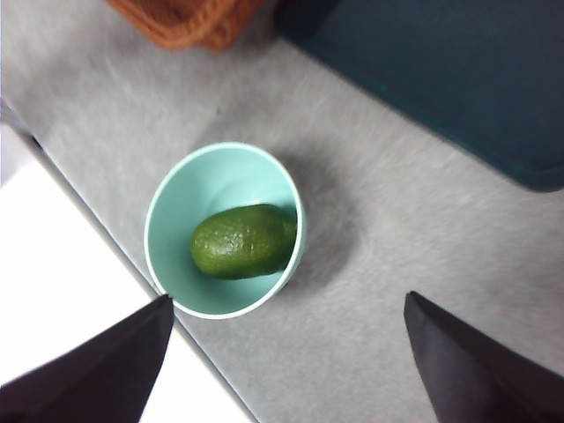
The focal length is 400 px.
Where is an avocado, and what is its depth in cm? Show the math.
Position in the image: (242, 241)
Edge pixels: (239, 207), (248, 277)
Size in pixels = √((248 - 239)² + (277 - 207)²) = 71 px
Actual size ≈ 4.9 cm
Depth = focal length · actual size / size in pixels = 400 · 4.9 / 71 = 27.6 cm
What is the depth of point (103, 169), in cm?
38.6
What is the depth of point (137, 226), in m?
0.359
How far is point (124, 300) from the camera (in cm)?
34.7
